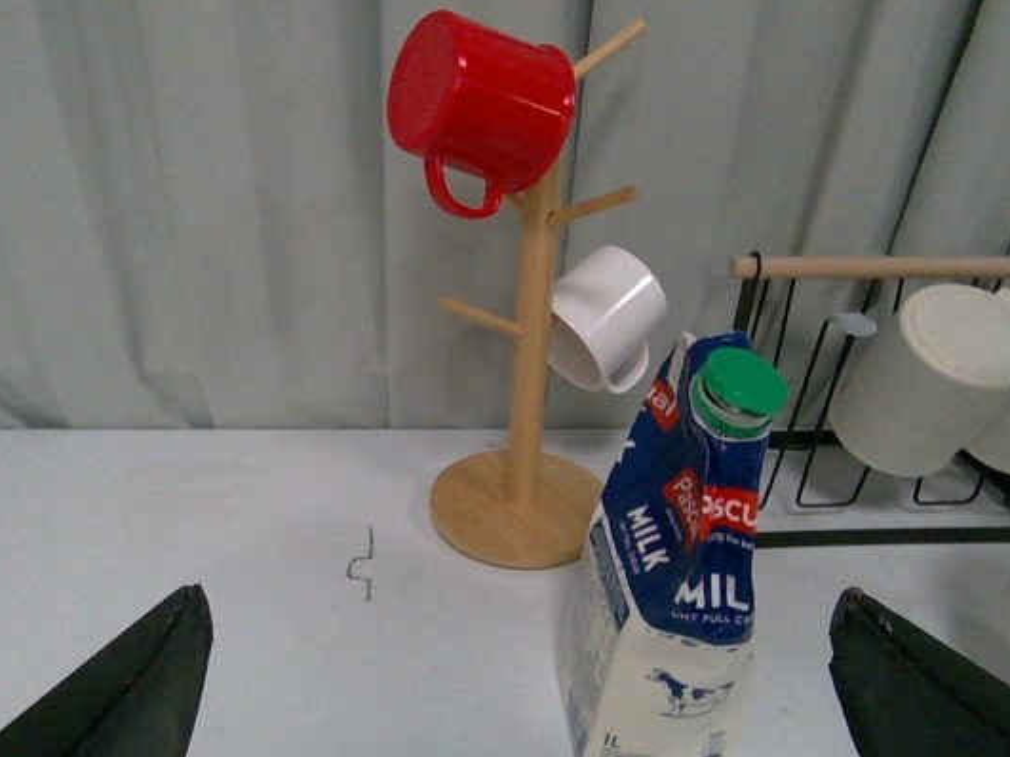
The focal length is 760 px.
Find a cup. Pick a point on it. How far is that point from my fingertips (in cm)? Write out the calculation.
Where the fingertips would meet: pixel (504, 595), depth ~ 10.2 cm
Cup: pixel (609, 303), depth ~ 46.4 cm
Forward = object depth - fingertip depth = 46.4 - 10.2 = 36.2 cm
Right of the fingertips ~ 9.6 cm
Down from the fingertips ~ -10.2 cm
Total distance = sqrt(forward**2 + right**2 + down**2) = sqrt(36.2**2 + 9.6**2 + (-10.2)**2) = 38.8 cm
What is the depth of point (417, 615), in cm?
46.0
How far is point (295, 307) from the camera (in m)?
0.554
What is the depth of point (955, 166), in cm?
50.0
